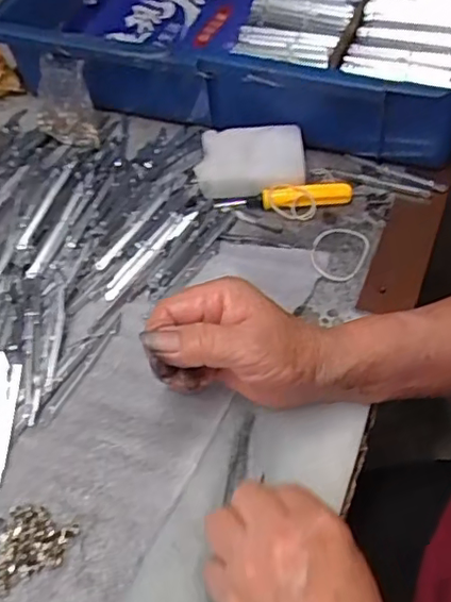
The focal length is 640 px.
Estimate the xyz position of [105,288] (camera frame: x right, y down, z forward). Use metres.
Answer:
(-0.084, -0.008, 0.455)

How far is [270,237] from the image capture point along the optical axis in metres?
0.483

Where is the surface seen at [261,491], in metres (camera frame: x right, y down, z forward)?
(0.017, 0.094, 0.304)

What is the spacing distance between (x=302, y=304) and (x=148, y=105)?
0.256 m

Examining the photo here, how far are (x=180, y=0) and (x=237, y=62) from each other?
0.794 ft

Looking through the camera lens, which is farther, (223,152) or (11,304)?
(223,152)

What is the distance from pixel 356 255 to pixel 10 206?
0.845 feet

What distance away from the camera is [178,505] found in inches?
13.79

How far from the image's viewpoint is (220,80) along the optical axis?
1.660 ft

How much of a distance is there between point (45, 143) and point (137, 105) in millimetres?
87

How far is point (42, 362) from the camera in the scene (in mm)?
418

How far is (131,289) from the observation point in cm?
45.2

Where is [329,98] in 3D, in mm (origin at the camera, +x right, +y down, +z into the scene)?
(77, -149, 485)

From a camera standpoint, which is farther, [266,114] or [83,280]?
[266,114]

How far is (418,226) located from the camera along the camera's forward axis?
47.9 centimetres

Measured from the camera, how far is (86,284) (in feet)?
1.498

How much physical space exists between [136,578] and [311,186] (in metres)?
0.306

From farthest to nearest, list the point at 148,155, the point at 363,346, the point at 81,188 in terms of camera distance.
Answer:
the point at 148,155 > the point at 81,188 > the point at 363,346

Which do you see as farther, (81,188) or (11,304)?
(81,188)

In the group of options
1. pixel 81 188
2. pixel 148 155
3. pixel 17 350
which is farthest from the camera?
pixel 148 155

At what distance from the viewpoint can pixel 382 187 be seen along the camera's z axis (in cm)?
50.4

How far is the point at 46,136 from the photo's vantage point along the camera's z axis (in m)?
0.570

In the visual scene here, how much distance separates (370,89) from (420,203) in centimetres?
9.3
